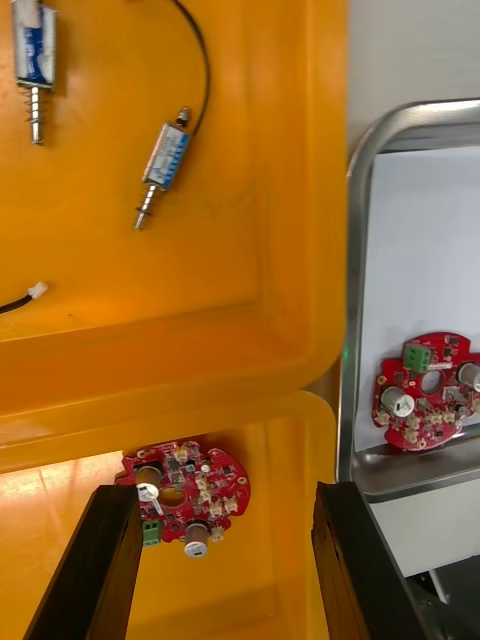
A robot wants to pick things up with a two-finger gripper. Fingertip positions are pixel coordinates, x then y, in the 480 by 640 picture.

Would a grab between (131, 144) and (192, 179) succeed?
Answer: Yes

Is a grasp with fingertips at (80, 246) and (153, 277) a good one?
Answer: No

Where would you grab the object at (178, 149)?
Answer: [[122, 163], [189, 194]]

